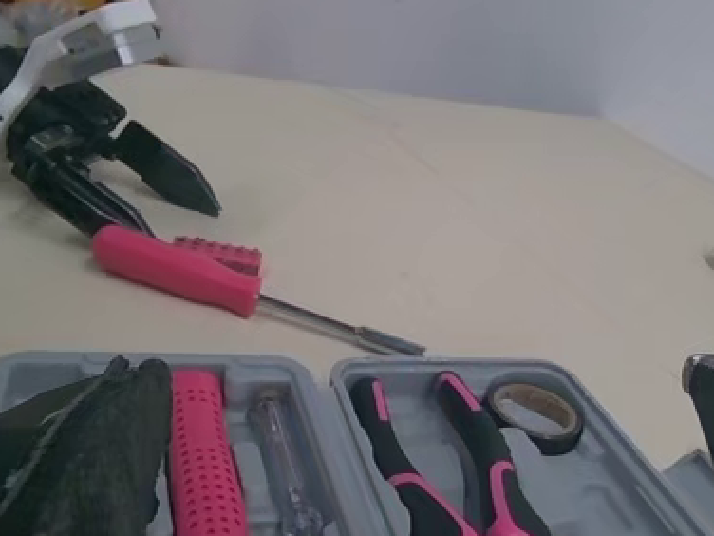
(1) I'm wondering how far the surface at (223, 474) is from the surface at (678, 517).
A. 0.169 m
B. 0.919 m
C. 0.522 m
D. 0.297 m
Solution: A.
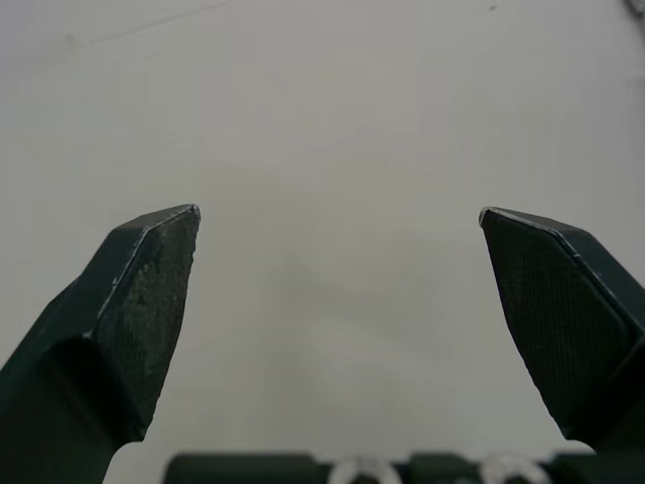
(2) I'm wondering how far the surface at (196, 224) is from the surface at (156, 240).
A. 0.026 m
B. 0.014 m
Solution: A.
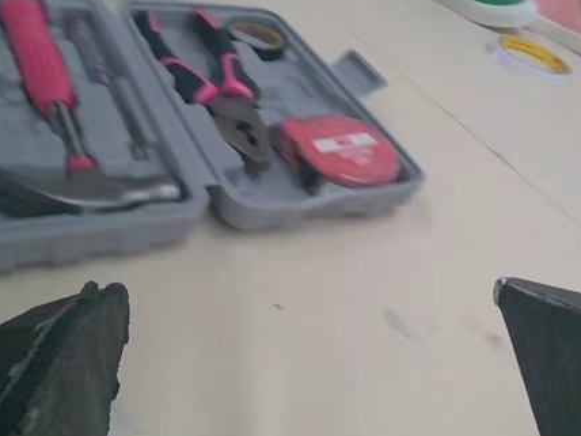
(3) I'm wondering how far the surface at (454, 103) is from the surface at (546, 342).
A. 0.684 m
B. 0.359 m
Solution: B.
